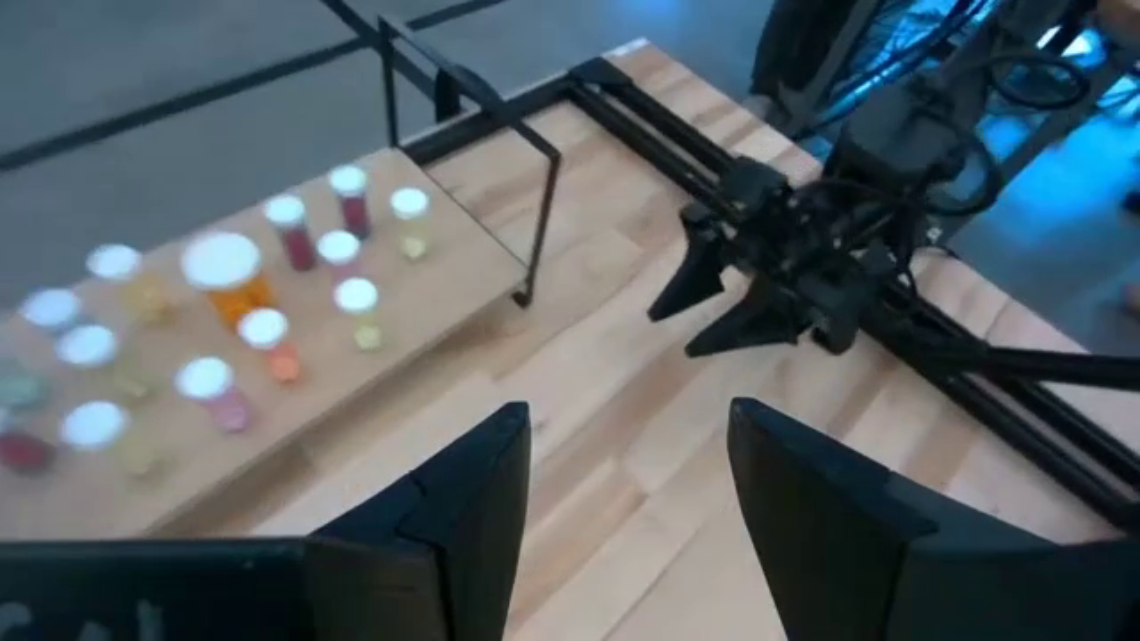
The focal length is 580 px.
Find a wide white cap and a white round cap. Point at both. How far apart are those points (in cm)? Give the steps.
Wide white cap: at (262, 328), depth: about 36.7 cm
White round cap: at (203, 380), depth: about 34.2 cm
Difference across the image: about 3.8 cm
Depth difference = 36.7 - 34.2 = 2.5 cm
Straight-line distance = sqrt(difference across the image^2 + depth difference^2) = sqrt(3.8^2 + 2.5^2) = 4.5 cm
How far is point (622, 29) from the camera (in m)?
2.370
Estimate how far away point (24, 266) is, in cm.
137.3
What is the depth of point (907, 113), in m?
0.371
